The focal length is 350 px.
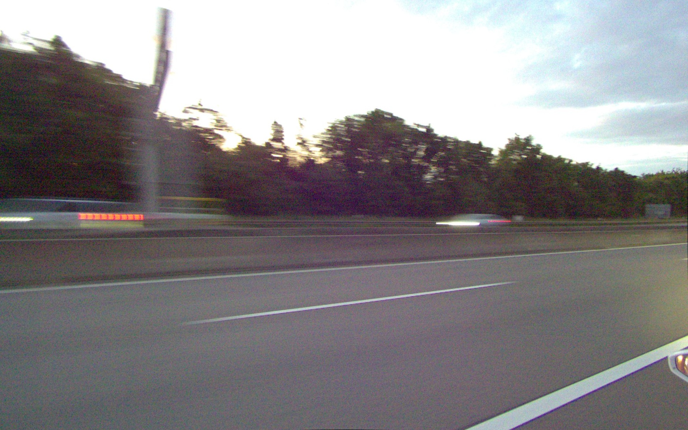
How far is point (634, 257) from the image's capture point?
14.0 metres

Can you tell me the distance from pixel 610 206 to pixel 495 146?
41.3 m

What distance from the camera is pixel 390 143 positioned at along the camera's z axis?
45.7 meters

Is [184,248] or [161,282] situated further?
[184,248]

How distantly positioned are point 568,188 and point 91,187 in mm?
74504

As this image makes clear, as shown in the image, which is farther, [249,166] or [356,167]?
[356,167]

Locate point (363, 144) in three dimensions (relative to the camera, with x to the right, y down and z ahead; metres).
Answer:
(2.41, -9.80, 49.32)

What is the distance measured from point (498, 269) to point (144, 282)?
29.7 feet

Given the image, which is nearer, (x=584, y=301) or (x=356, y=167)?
(x=584, y=301)

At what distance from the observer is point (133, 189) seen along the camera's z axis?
108 feet

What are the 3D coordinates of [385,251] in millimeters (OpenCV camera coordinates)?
(1283, 1070, 11592)

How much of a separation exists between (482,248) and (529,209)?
57572mm

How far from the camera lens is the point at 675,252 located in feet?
54.0

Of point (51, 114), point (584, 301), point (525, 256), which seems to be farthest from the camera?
point (51, 114)

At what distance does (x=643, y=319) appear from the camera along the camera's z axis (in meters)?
5.29

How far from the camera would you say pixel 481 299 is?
6.53m

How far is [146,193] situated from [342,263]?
2370cm

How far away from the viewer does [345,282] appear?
779cm

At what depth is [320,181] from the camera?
129ft

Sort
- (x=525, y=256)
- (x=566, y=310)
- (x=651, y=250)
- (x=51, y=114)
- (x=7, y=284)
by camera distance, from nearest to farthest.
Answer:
(x=566, y=310)
(x=7, y=284)
(x=525, y=256)
(x=651, y=250)
(x=51, y=114)

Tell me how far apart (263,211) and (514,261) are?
1069 inches

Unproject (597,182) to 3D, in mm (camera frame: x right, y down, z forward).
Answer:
(53734, -7181, 75610)

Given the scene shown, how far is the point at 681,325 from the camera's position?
5071 mm
